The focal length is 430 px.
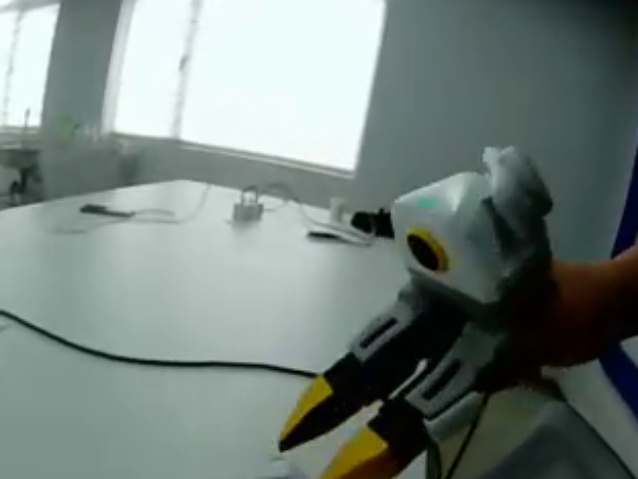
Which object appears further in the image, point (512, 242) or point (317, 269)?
point (317, 269)

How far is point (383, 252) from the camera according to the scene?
4.713ft

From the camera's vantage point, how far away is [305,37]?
7.805ft

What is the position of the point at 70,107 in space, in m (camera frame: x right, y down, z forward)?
(-1.841, -1.094, 2.833)

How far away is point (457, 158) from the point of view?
222.8cm

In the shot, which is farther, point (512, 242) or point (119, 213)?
point (119, 213)

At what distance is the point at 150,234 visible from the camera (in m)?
1.072

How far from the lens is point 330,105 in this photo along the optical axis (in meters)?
2.418

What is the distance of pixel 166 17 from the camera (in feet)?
8.472

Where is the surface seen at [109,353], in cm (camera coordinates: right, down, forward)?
(-26.7, 13.9, 49.3)

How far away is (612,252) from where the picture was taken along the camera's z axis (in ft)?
6.264

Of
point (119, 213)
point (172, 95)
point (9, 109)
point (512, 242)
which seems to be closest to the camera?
point (512, 242)

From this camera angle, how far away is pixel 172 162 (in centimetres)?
271.6

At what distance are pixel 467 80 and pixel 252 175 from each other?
53.61 inches

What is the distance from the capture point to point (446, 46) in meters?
2.138

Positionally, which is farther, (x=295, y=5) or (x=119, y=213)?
(x=295, y=5)

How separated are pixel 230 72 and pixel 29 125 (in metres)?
1.892

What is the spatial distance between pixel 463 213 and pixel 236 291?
0.654m

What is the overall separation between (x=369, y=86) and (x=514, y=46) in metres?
0.860

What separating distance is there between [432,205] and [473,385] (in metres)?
0.093

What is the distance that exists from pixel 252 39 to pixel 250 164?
31.41 inches

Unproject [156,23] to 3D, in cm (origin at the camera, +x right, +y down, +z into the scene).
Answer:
(-106.0, -155.2, 260.9)

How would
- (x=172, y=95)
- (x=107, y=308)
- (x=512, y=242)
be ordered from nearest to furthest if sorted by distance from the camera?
(x=512, y=242) < (x=107, y=308) < (x=172, y=95)
